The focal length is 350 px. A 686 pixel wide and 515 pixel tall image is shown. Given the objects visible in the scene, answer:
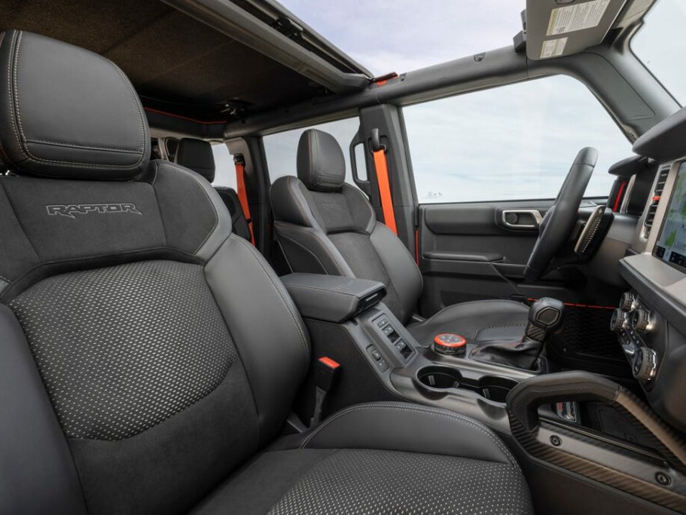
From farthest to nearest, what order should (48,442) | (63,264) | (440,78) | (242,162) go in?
1. (242,162)
2. (440,78)
3. (63,264)
4. (48,442)

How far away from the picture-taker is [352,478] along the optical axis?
68 centimetres

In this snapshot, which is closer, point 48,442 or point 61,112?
point 48,442

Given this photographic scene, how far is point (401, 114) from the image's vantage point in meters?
2.72

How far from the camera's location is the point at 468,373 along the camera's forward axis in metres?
1.12

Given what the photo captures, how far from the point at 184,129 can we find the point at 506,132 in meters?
3.00

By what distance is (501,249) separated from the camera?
88.2 inches

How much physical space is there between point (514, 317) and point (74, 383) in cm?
169

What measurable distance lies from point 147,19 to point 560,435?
2.60 meters

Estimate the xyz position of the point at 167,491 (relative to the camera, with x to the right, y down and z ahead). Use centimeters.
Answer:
(-35, 47, 70)

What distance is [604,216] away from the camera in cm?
125

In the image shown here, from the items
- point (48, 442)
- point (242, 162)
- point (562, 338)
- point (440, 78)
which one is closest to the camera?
point (48, 442)

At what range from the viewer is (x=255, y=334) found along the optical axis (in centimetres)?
93

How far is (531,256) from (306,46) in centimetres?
177

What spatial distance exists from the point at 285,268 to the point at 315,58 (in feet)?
5.00

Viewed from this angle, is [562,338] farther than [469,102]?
No

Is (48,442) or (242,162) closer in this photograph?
(48,442)

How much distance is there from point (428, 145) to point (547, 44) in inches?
40.3

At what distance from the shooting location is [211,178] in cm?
275

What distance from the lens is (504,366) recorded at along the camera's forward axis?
3.66 ft

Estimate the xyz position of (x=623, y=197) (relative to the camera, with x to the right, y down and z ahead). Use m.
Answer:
(1.21, -0.26, 1.48)

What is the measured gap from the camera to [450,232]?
2.45 meters

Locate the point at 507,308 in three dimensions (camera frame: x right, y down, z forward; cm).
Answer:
(85, 26, 178)
